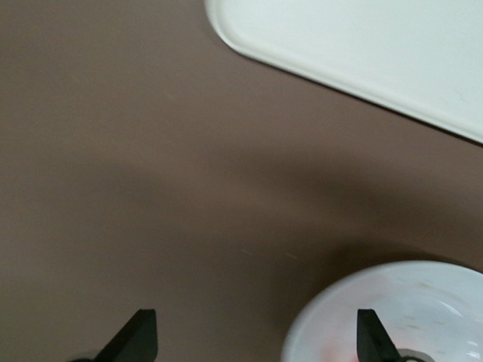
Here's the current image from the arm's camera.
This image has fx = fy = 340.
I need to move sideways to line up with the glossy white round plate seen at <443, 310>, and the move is 15.6 cm right.
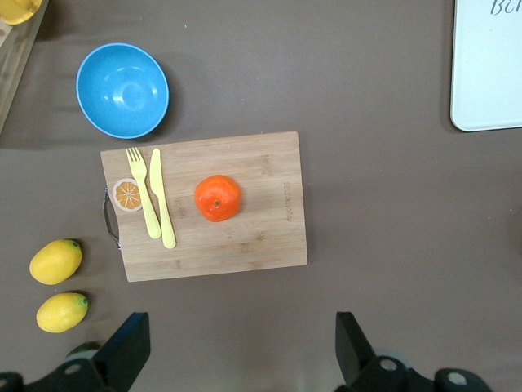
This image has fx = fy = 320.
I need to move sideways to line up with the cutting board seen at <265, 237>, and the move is 1.3 cm right.
